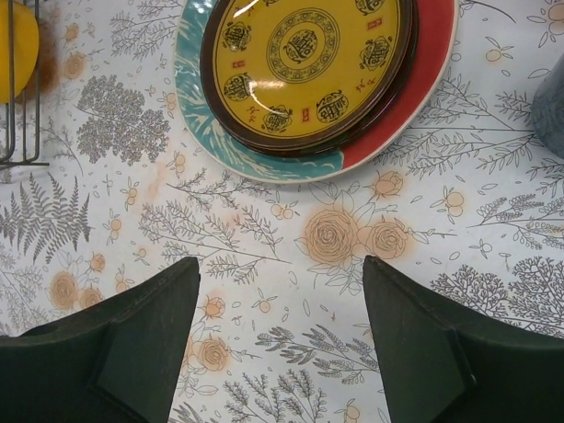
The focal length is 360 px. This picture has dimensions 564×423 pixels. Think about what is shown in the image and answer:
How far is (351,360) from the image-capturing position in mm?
256

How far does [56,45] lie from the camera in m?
0.400

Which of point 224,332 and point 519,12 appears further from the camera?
point 224,332

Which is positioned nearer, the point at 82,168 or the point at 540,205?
the point at 540,205

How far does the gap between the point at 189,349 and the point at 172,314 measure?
0.714ft

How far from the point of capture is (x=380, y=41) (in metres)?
0.228

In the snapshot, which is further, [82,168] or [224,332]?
[82,168]

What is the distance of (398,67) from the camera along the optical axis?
211 millimetres

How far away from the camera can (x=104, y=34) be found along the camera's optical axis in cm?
37.2

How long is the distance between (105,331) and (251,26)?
0.259 metres

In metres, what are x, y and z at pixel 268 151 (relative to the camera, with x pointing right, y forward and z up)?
(-0.009, 0.248, 0.041)

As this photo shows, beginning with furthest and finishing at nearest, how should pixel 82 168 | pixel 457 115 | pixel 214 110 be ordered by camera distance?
pixel 82 168, pixel 214 110, pixel 457 115

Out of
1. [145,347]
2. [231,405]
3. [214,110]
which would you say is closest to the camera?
[145,347]

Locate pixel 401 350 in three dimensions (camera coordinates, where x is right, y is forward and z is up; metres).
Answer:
(0.034, 0.100, -0.039)

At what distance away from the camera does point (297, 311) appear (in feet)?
0.898

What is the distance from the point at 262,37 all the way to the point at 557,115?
19.4cm

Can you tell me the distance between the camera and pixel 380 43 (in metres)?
0.228

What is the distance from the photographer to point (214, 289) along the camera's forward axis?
11.91 inches

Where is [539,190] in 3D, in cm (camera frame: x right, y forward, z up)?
(15.9, 22.0, 1.3)

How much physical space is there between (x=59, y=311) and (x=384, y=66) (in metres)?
0.383

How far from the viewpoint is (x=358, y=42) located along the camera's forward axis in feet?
0.777

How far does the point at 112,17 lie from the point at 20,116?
0.163m

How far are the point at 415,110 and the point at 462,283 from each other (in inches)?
4.54
